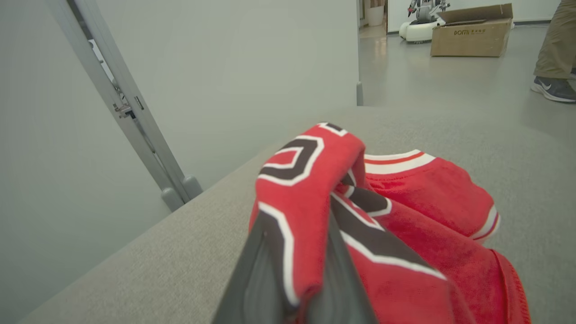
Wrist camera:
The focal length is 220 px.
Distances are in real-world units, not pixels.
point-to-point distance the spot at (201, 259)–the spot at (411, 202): 0.230 m
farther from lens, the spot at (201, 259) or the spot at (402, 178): the spot at (201, 259)
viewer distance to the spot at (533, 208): 0.242 m
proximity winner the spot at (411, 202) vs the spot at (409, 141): the spot at (411, 202)
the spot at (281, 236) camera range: 0.063 m
